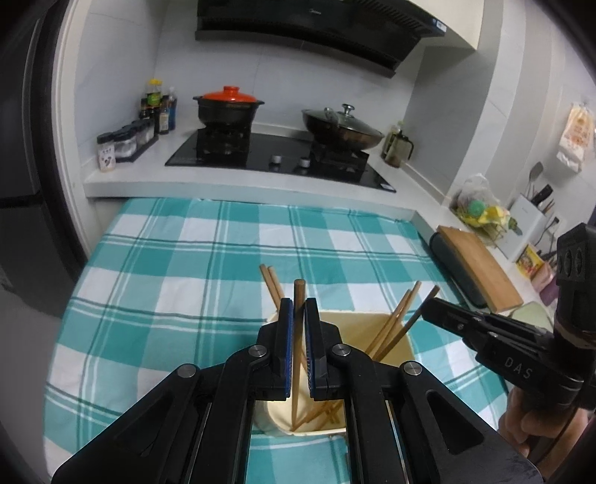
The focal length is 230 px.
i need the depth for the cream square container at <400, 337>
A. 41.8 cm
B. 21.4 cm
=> B
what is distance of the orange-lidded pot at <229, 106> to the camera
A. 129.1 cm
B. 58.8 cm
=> B
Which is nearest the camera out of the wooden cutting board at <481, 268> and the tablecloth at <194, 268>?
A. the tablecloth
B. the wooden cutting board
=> A
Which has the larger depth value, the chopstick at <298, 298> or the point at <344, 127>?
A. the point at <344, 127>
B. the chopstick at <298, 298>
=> A
